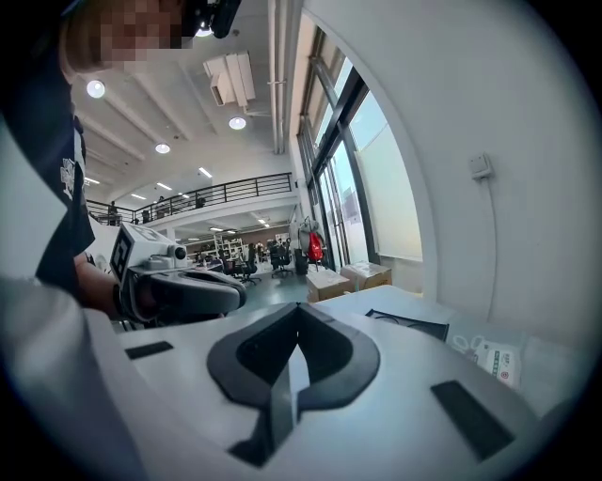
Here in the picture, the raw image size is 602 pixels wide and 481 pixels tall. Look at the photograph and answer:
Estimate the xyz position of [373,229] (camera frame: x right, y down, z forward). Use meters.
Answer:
(0.893, -0.079, 1.599)

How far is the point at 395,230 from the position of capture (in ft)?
4.196

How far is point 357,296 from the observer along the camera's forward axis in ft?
2.297

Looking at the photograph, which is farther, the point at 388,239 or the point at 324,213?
the point at 324,213

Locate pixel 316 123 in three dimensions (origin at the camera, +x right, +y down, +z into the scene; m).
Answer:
(0.433, -2.961, 3.131)

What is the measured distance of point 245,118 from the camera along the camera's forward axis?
374.4cm

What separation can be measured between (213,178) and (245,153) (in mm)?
1588

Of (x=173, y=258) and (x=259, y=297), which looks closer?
(x=173, y=258)

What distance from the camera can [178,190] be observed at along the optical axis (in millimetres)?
4587

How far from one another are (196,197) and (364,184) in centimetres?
602.4

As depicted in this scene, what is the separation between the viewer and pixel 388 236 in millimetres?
1406

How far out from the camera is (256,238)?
532.2 cm

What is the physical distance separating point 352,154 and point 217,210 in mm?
4977

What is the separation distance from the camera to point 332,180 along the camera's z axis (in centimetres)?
245.3

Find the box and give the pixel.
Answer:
(409,325)

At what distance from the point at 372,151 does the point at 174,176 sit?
22.573 feet

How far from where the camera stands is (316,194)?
350.4 centimetres

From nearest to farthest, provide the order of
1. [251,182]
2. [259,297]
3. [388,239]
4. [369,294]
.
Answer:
1. [369,294]
2. [388,239]
3. [259,297]
4. [251,182]
